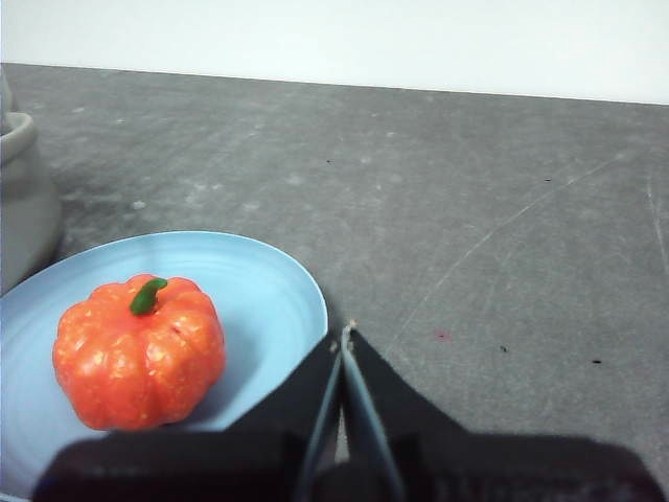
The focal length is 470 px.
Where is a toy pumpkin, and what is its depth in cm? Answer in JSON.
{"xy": [140, 347], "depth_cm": 21.1}
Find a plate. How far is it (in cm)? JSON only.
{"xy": [268, 300], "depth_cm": 31.5}
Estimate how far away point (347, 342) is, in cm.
11.8
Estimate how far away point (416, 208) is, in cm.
42.5
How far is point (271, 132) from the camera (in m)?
0.58
